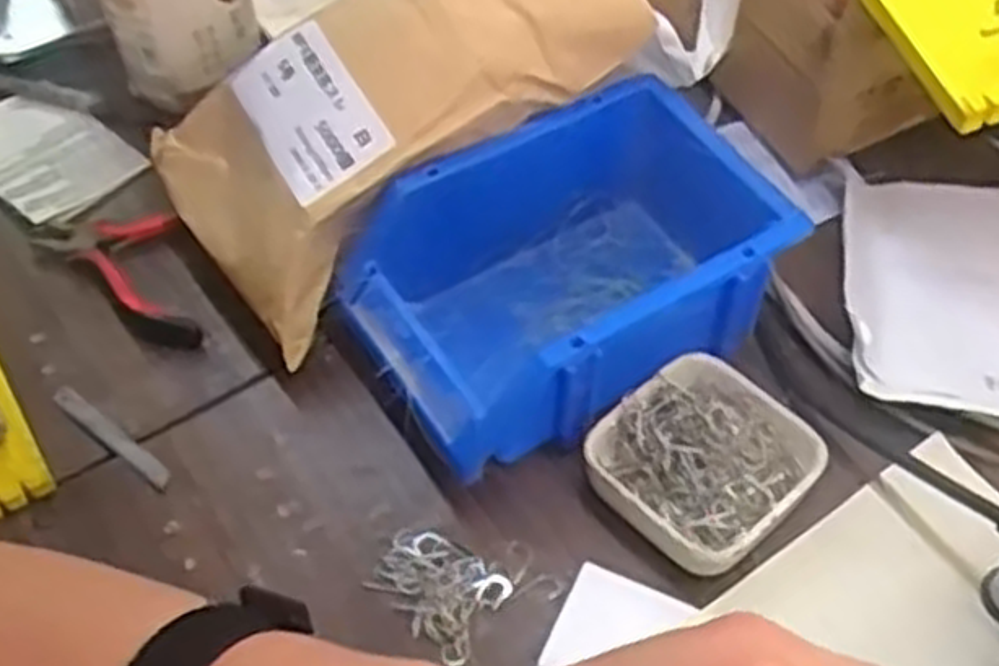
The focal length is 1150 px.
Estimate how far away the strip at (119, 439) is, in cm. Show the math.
Endpoints: (55, 391), (168, 484)
True size ~ 6.6 cm
Size in the image = sqrt((168 - 55)**2 + (484 - 391)**2) = 146 px
Distance from the camera = focal length * true size / size in the image = 1150 * 6.6 / 146 = 52.0 cm
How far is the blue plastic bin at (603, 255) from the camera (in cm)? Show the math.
Endpoints: (380, 372), (749, 164)
True size ~ 19.4 cm
Size in the image = sqrt((749 - 380)**2 + (372 - 164)**2) = 424 px
Distance from the camera = focal length * true size / size in the image = 1150 * 19.4 / 424 = 52.6 cm
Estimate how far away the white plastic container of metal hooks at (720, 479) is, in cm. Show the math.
Endpoints: (625, 396), (775, 529)
True size ~ 8.6 cm
Size in the image = sqrt((775 - 625)**2 + (529 - 396)**2) = 200 px
Distance from the camera = focal length * true size / size in the image = 1150 * 8.6 / 200 = 49.5 cm
